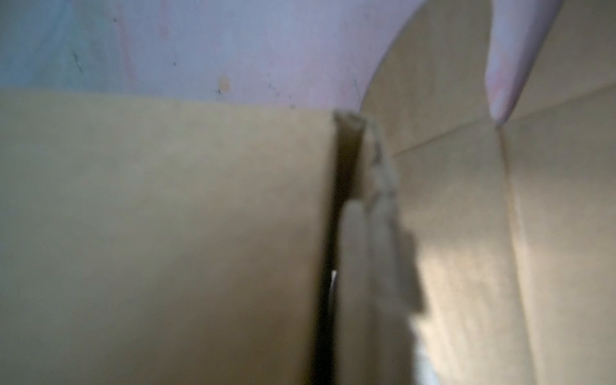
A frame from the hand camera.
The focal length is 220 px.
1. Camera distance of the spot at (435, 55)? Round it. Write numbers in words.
seven centimetres
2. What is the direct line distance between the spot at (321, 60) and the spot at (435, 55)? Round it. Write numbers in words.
four centimetres
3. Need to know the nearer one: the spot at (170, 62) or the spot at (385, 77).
the spot at (385, 77)
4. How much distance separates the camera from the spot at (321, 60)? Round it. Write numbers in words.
eight centimetres
